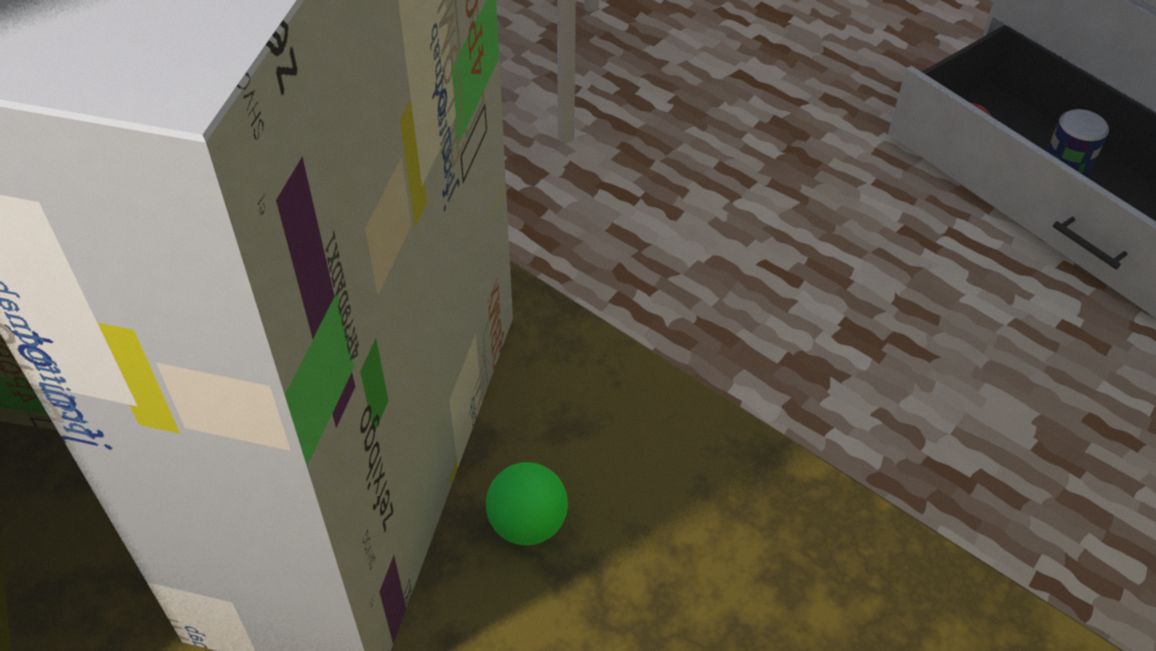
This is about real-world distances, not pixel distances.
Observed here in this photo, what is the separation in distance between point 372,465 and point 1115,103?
181.7 cm

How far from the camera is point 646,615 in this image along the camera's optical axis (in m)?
0.37

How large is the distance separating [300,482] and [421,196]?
8.5 cm

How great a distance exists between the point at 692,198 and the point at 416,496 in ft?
4.92

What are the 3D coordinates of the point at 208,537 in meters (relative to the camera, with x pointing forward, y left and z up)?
(0.298, 0.097, -0.056)

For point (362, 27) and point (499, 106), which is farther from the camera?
point (499, 106)

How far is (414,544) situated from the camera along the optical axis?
1.196 ft

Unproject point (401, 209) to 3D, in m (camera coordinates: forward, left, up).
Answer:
(0.289, 0.045, 0.030)

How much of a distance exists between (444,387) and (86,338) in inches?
5.60

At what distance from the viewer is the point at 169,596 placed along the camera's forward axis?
0.34 metres

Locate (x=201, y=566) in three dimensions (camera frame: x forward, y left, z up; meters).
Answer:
(0.313, 0.104, -0.066)

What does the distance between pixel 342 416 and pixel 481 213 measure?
0.380 feet

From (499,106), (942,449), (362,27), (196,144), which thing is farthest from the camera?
(942,449)

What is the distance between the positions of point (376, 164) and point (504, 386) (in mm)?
178

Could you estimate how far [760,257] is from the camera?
1734 millimetres

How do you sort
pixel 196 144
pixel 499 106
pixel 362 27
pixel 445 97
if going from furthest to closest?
pixel 499 106
pixel 445 97
pixel 362 27
pixel 196 144

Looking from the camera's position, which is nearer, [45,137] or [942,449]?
[45,137]

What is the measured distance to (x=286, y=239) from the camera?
0.22 m

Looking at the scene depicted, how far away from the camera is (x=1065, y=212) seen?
169.1 centimetres

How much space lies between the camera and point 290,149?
216 mm

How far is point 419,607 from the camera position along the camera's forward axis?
0.37 meters

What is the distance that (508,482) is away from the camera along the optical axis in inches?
14.65

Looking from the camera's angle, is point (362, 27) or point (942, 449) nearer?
point (362, 27)
